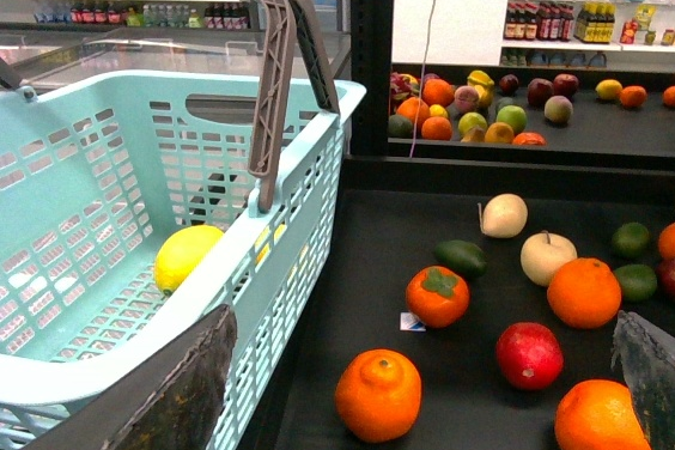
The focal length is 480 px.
**Question:** sideways and vertical correction to aim the gripper at the light-blue basket located at [73, 370] in inches?
**Answer:** Left 4.4 in / down 2.1 in

**Question:** Would the light-blue basket located at [73, 370] remain out ahead of the end effector after it moves 0.56 in forward?
**Answer:** Yep

